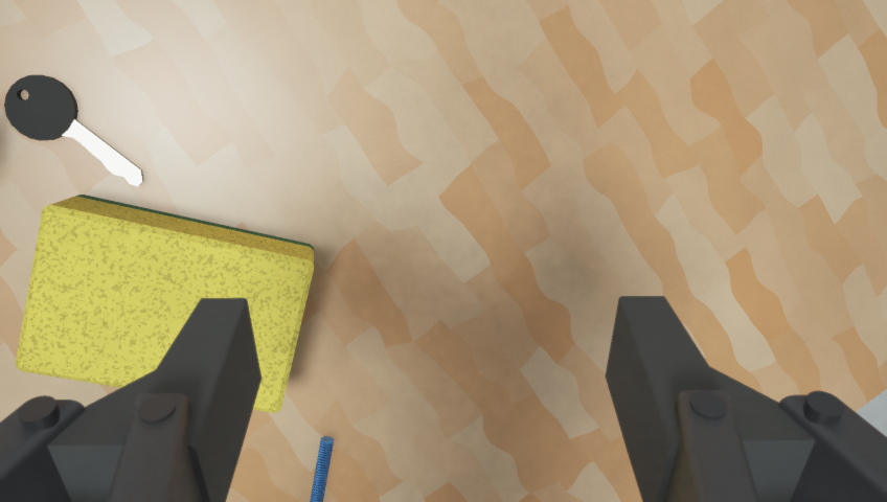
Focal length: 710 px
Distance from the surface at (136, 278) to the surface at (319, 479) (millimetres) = 119
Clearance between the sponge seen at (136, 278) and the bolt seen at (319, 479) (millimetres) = 31
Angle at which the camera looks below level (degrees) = 75
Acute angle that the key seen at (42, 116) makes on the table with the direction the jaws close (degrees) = 32
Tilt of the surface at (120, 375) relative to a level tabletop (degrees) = 0
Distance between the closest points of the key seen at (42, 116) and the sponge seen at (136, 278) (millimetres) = 8
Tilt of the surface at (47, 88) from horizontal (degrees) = 0
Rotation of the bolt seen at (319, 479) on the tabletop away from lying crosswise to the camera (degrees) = 79
